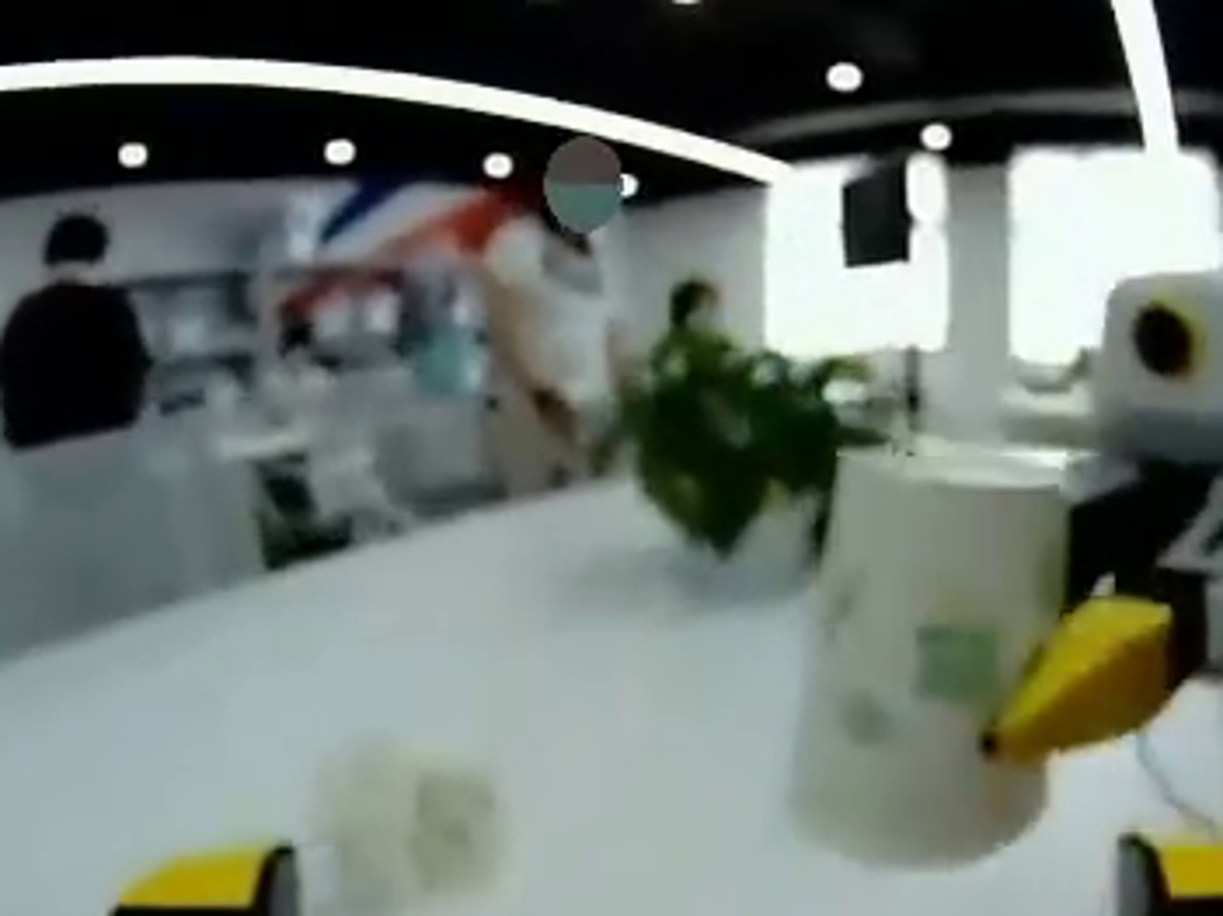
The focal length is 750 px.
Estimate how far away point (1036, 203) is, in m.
4.67
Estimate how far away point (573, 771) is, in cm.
53.5
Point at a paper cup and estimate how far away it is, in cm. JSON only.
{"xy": [949, 538], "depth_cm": 13.8}
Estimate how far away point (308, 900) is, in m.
0.38
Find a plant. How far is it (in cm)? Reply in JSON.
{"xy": [733, 426], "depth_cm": 78.8}
